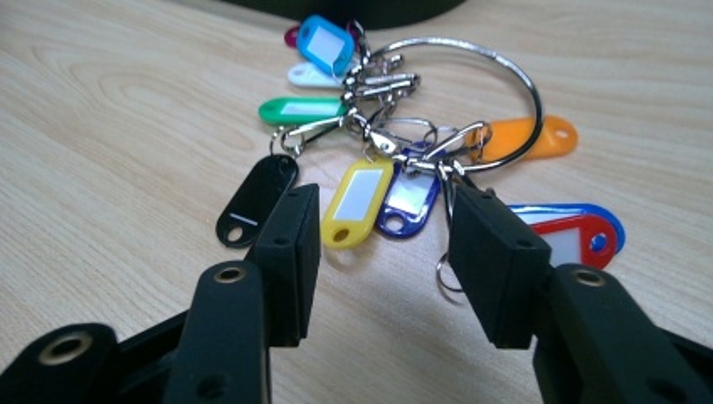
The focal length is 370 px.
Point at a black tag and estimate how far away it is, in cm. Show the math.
Position in the image: (271, 179)
Endpoints: (226, 244), (286, 155)
Size in pixels = √((286 - 226)² + (244 - 155)²) = 107 px
Real size ≈ 4.7 cm
Distance from the camera = focal length × real size / size in pixels = 370 × 4.7 / 107 = 16.3 cm
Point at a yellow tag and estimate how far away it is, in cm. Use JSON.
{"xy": [352, 211], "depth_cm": 14.0}
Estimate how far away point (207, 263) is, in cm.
14.3
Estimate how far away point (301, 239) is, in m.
0.077
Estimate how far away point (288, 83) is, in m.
0.198
